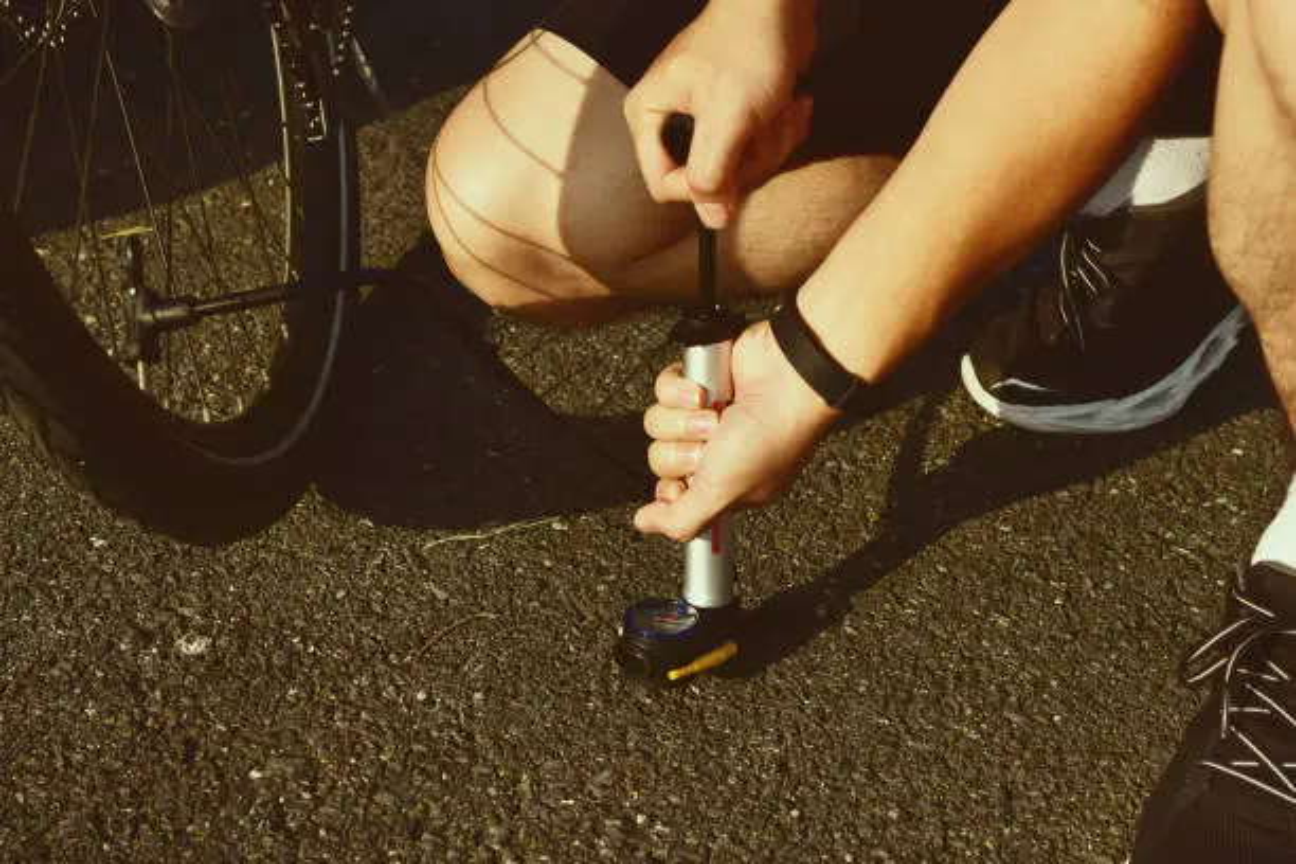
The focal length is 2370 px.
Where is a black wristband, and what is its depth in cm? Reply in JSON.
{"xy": [814, 358], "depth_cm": 138.4}
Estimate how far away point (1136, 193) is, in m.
1.683
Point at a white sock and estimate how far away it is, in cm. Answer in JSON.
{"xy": [1155, 174], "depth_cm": 167.1}
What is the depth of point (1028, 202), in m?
1.388
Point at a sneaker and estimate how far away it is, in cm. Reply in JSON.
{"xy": [1110, 327], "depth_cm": 173.9}
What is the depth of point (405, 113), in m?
2.154
